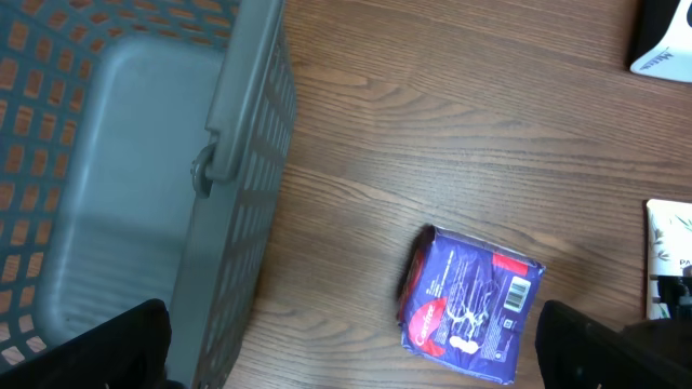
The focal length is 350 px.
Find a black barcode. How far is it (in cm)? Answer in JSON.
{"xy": [520, 285], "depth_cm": 34.9}
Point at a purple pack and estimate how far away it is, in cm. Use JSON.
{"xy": [471, 282], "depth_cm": 34.9}
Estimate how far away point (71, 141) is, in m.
0.398
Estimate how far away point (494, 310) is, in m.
0.347
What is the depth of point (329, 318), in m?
0.411
